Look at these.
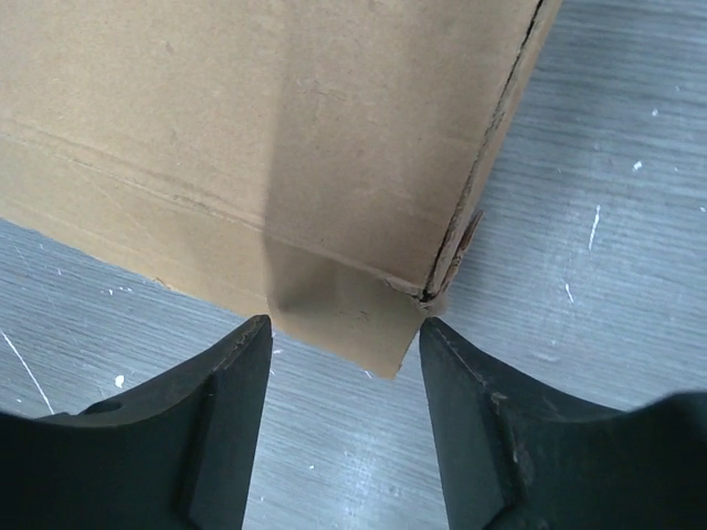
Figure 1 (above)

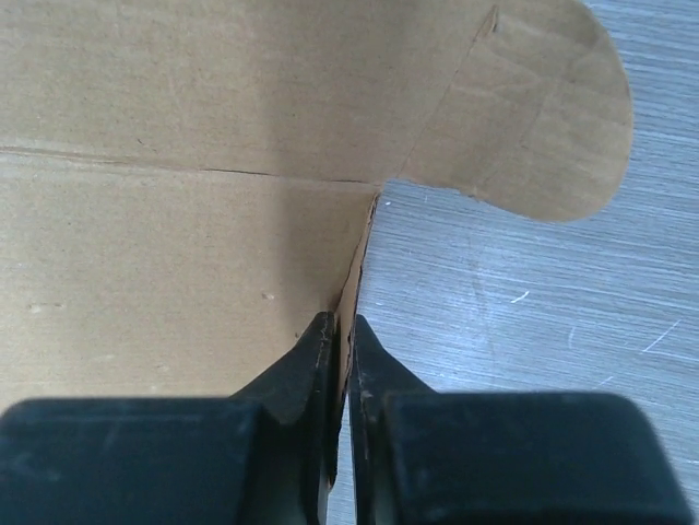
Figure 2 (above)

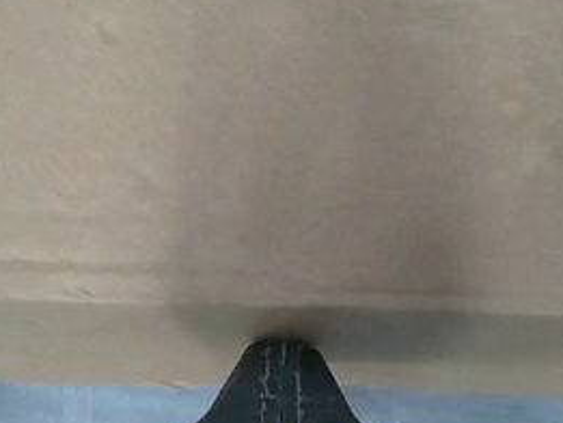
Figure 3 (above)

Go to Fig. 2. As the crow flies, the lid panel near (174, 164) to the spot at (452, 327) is 198 millimetres.
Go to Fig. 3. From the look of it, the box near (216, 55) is 130 millimetres from the camera.
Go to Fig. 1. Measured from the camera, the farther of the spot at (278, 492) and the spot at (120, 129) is the spot at (278, 492).
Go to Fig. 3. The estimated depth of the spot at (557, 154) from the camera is 121 millimetres.
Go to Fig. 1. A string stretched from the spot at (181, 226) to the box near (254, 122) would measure 46 millimetres.
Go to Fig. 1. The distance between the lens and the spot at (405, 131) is 121 millimetres.
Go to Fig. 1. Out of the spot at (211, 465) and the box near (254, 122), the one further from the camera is the box near (254, 122).
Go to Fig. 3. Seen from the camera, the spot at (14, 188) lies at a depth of 136 millimetres.
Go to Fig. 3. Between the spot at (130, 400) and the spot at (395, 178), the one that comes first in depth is the spot at (395, 178).
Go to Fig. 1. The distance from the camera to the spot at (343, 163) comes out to 128 millimetres.
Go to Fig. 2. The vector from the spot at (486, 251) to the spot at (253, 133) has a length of 155 millimetres.
